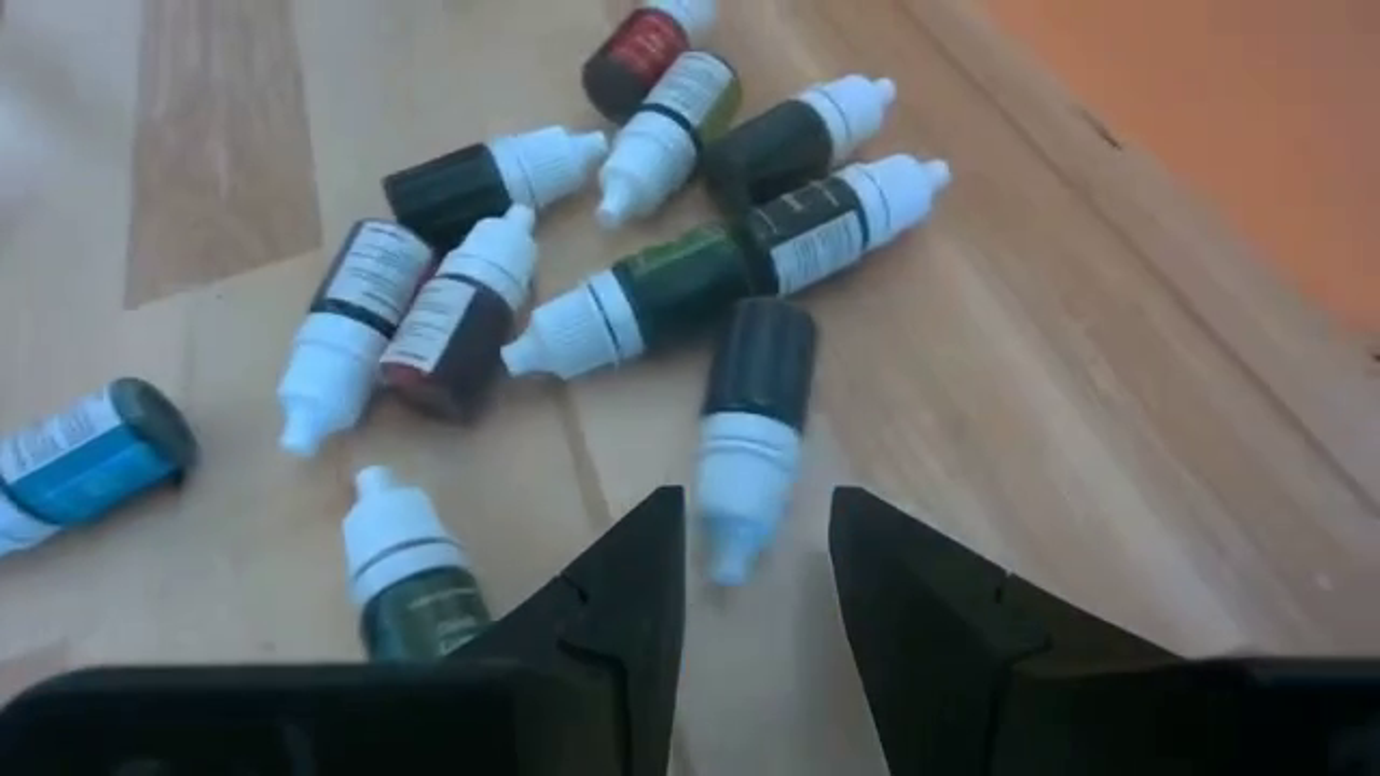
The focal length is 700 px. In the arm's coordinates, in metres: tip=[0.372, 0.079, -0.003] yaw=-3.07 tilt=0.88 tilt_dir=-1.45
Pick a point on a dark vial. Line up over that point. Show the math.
Dark vial: pixel (751, 421)
Where the gripper would land: (759, 511)
Offset right in the picture: about -0.001 m
Offset up in the picture: about 0.015 m
Picture right, in the arm's axes = (cos(yaw), sin(yaw)) = (cos(-3.07), sin(-3.07)) = (-0.997, -0.072)
Picture up, in the arm's axes = (-sin(yaw), cos(yaw)) = (0.072, -0.997)
Move = offset right * picture right + offset up * picture up = -0.001 * (-0.997, -0.072) + 0.015 * (0.072, -0.997) = (0.002, -0.015) m
Goal = tip + move = (0.372, 0.079) + (0.002, -0.015) = (0.374, 0.064) m
Distance to move = sqrt(0.002^2 + (-0.015)^2) = 0.015 m
Lined up before moving (within 0.02 m)? 0.015 < 0.02, so yes
